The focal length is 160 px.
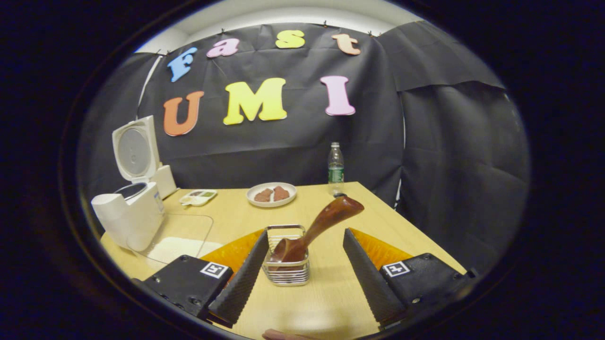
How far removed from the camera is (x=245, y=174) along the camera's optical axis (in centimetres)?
75.3

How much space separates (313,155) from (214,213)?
0.554 m

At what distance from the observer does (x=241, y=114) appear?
2.303ft

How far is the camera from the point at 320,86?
27.70 inches

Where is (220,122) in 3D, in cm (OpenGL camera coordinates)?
(-44.9, 31.5, -68.6)

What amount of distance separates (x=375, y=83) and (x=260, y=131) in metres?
0.786

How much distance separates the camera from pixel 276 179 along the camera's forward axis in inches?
30.58

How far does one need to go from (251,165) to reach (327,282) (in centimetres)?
68.8

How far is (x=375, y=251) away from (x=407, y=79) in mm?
1058

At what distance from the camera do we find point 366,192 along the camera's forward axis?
0.578 m

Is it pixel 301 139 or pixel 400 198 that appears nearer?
pixel 301 139

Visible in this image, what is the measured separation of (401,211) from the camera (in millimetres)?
849

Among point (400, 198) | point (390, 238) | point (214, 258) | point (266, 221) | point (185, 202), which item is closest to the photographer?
point (214, 258)

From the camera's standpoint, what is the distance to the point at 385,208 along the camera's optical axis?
43.3 centimetres

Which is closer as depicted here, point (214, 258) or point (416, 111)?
point (214, 258)

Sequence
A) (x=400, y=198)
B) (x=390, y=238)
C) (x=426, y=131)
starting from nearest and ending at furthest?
(x=390, y=238) → (x=426, y=131) → (x=400, y=198)

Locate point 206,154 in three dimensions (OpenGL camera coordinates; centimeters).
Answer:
(-52.8, 12.0, -69.7)

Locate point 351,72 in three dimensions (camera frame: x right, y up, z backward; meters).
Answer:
(0.292, 0.689, -0.679)

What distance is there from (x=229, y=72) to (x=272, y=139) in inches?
23.17

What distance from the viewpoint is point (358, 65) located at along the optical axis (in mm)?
664

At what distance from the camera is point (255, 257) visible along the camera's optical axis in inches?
3.90

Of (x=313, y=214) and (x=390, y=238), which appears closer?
(x=390, y=238)

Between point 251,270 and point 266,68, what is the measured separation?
0.998 meters
